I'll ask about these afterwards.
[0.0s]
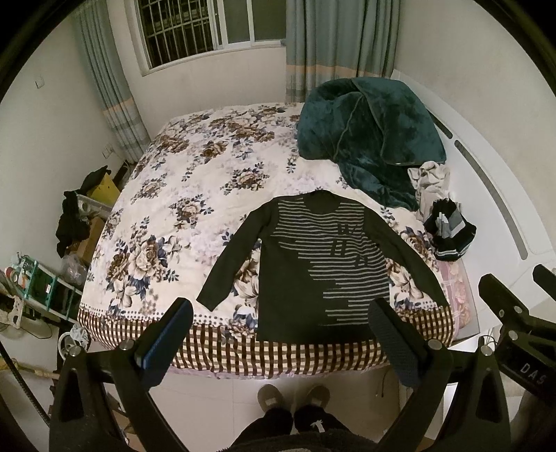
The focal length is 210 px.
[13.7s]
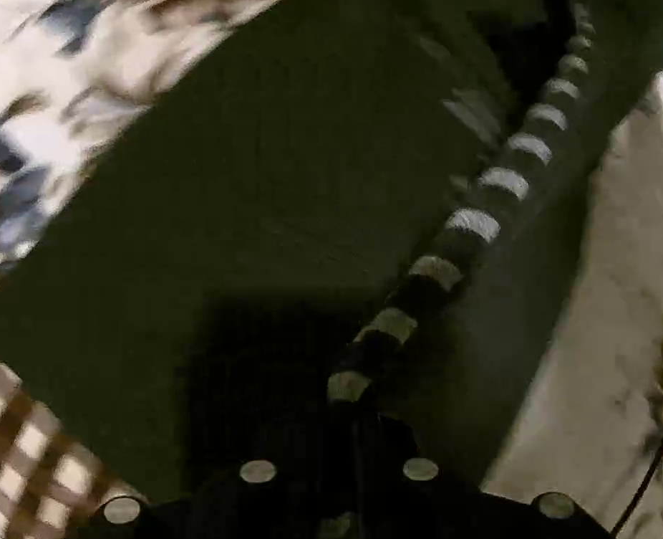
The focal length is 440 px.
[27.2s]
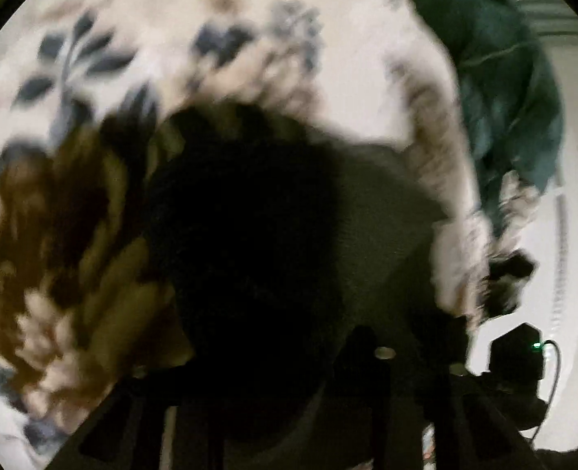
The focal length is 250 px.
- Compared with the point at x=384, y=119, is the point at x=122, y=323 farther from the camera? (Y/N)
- N.
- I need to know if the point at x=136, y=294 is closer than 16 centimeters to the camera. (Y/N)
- Y.
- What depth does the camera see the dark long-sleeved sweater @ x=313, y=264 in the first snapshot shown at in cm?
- About 75.7 centimeters.
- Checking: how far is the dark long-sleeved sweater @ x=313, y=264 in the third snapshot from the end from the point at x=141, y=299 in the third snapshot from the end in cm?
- About 67.6 centimeters.
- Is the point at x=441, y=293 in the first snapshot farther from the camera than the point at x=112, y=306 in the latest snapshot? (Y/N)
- Y.
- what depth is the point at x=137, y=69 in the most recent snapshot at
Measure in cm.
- About 9.9 centimeters.
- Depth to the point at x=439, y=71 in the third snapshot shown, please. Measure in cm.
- About 34.2 centimeters.
